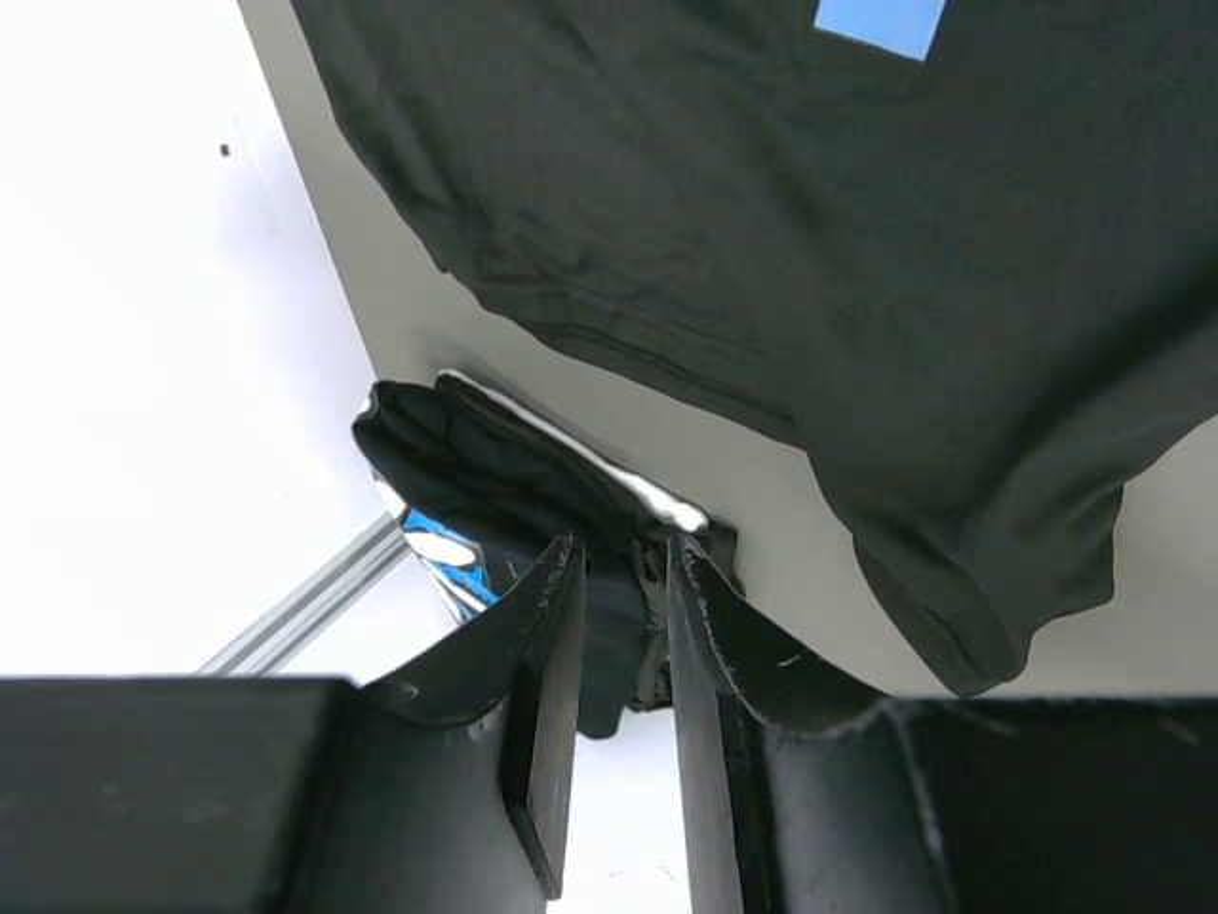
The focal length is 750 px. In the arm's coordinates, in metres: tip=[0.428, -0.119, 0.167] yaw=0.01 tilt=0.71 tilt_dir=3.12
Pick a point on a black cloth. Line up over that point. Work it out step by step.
Black cloth: at (937, 271)
Spot straight below the gripper: (940, 249)
Error right in the image ≈ 0.001 m
Error up in the image ≈ -0.006 m
Image right, in the arm's axes = (cos(yaw), sin(yaw)) = (cos(0.01), sin(0.01)) = (1.000, 0.010)
Image up, in the arm's axes = (-sin(yaw), cos(yaw)) = (-0.010, 1.000)
Move = error right × image right + error up × image up = 0.001 × (1.000, 0.010) + (-0.006) × (-0.010, 1.000) = (0.001, -0.006) m
Goal = tip + move = (0.428, -0.119) + (0.001, -0.006) = (0.429, -0.125) m
Length of the move = √(0.001² + (-0.006)²) = 0.006 m
Lined up before moving (within 0.02 m)? 0.006 < 0.02, so yes
